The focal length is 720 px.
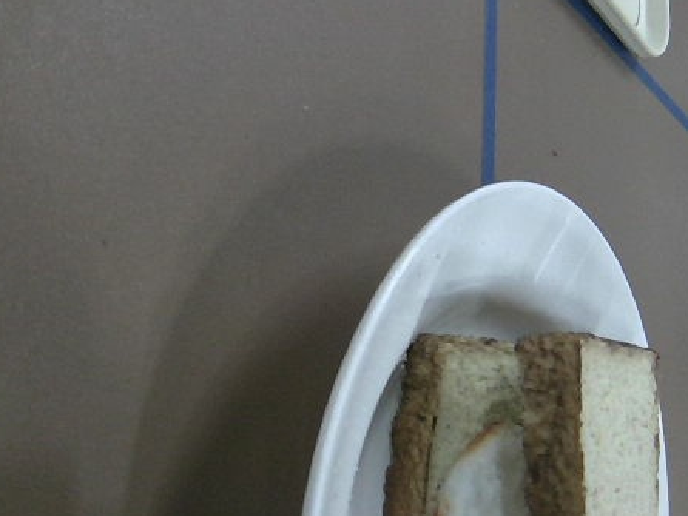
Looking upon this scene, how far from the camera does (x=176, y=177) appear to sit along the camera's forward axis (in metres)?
0.17

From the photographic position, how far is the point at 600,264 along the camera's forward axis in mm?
266

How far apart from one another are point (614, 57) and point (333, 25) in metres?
0.25

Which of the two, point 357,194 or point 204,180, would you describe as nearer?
point 204,180

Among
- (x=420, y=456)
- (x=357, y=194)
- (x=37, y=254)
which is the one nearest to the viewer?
(x=37, y=254)

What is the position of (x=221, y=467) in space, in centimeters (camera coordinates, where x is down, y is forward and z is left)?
(5.0, 16.8, 2.9)

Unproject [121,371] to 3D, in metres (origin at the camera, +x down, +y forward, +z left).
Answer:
(0.024, 0.150, 0.047)

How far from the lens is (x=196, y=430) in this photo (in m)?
0.16

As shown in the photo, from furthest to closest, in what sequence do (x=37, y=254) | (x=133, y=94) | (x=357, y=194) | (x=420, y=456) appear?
1. (x=357, y=194)
2. (x=420, y=456)
3. (x=133, y=94)
4. (x=37, y=254)

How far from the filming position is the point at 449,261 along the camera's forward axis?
20.0 cm

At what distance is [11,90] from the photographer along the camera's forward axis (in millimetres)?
137

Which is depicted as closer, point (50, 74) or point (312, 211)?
point (50, 74)

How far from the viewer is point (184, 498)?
15.9 cm

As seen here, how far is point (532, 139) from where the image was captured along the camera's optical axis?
0.32 metres

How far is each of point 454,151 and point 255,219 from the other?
0.11m

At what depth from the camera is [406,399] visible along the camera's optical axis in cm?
20.1

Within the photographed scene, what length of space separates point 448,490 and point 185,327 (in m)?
0.09

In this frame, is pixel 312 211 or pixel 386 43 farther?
pixel 386 43

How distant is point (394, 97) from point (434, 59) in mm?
33

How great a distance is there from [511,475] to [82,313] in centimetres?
12.3

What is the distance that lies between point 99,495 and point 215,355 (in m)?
0.04

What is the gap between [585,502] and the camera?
0.18m

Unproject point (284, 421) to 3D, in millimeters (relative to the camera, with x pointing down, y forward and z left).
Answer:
(43, 186, 16)
